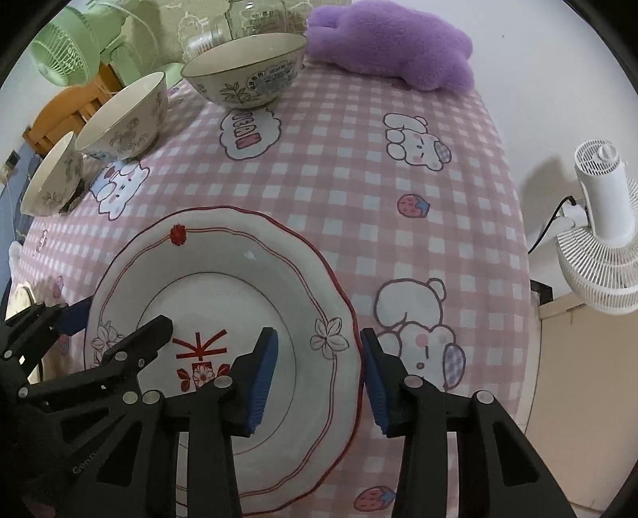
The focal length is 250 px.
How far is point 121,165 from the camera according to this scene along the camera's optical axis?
0.206 m

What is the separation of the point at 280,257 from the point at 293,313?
0.030m

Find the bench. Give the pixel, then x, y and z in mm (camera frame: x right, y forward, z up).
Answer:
[359,167], at (33, 176, 82)

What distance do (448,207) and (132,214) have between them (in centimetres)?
27.2

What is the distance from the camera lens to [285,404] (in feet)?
0.382

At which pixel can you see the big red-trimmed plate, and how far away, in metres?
[223, 287], 0.141 metres

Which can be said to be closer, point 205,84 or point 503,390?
point 503,390

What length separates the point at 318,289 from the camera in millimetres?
117

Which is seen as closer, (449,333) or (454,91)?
(449,333)

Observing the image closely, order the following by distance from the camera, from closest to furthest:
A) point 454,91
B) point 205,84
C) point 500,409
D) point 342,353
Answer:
point 500,409 → point 342,353 → point 205,84 → point 454,91

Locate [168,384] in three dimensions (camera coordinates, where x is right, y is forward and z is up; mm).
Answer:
(-94, 123, -71)

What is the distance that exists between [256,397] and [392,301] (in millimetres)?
98

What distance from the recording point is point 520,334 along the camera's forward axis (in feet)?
0.419

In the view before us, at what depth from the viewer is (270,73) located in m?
0.151

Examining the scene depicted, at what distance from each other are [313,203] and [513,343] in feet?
0.577

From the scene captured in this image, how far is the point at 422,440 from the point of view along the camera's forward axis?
0.162ft

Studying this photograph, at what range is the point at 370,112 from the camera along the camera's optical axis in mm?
202

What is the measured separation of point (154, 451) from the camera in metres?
0.043

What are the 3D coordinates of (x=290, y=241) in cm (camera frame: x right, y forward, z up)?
(-1.3, 12.3, 1.6)
